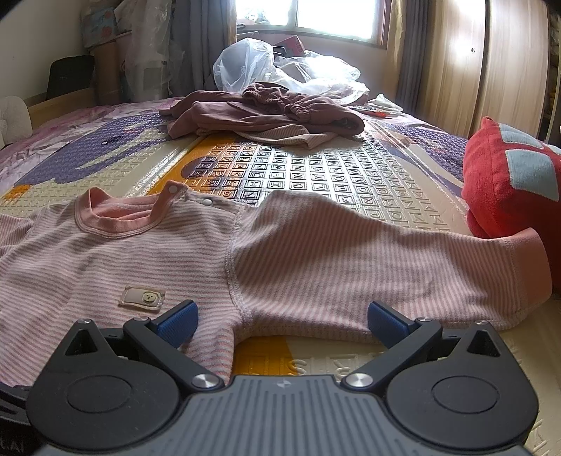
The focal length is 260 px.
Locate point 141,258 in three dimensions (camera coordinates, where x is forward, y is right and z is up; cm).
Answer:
(18.3, -10.8, -1.3)

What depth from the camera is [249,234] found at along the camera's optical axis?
206 millimetres

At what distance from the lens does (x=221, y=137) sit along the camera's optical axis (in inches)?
17.37

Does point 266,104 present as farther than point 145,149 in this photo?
Yes

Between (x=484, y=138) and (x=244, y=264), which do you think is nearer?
(x=244, y=264)

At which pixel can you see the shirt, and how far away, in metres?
[147, 253], 0.188 metres

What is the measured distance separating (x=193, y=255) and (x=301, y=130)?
317 mm

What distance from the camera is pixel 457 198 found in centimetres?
29.9

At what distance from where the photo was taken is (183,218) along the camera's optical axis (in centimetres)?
21.4

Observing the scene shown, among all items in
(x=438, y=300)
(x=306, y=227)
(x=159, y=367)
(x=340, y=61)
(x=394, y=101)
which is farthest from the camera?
(x=394, y=101)

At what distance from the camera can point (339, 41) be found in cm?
145.9

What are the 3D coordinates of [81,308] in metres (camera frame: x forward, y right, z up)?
(0.142, -0.142, -0.047)

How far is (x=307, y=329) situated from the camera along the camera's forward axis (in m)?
0.142

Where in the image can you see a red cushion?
(508,182)

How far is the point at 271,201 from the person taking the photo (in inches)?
8.30

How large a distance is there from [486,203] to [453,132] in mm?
1439

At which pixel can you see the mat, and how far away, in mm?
(316,175), 313 mm

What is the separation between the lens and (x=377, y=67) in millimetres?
1526

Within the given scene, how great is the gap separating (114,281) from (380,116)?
1.077 m

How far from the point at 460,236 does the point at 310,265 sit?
130 mm
